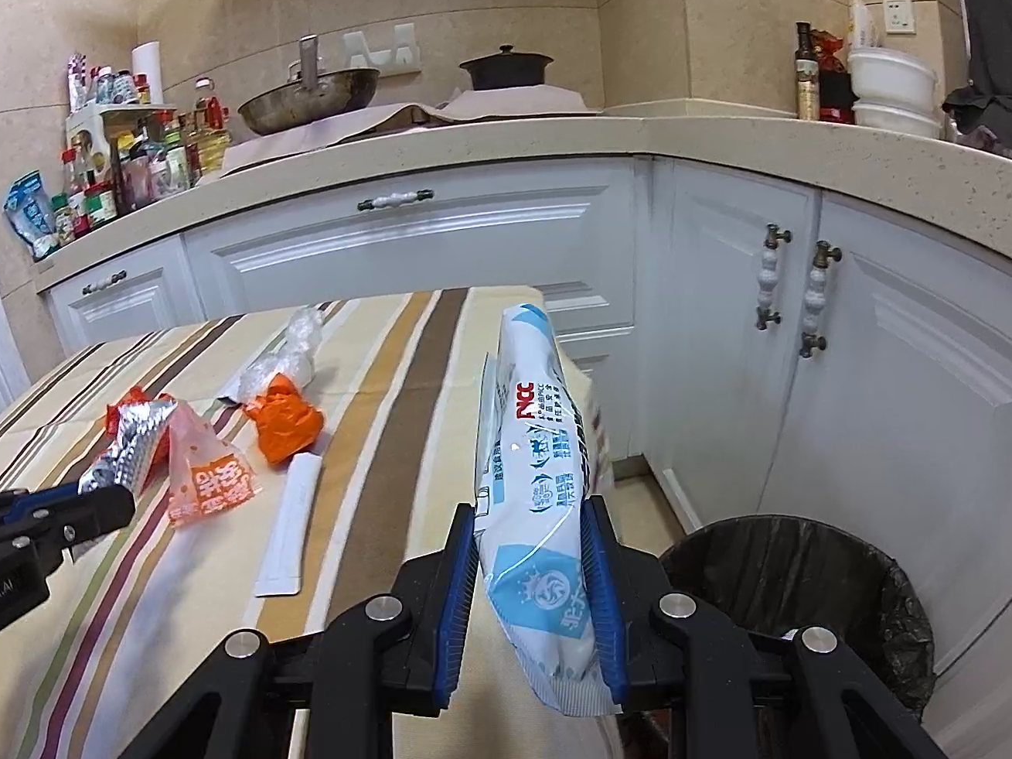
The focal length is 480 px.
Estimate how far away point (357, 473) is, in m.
0.24
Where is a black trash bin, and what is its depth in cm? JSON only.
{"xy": [777, 573], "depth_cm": 39.3}
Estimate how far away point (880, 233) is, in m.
0.29
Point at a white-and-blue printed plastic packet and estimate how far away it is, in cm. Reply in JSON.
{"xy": [532, 472], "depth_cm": 11.2}
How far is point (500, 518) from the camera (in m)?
0.10
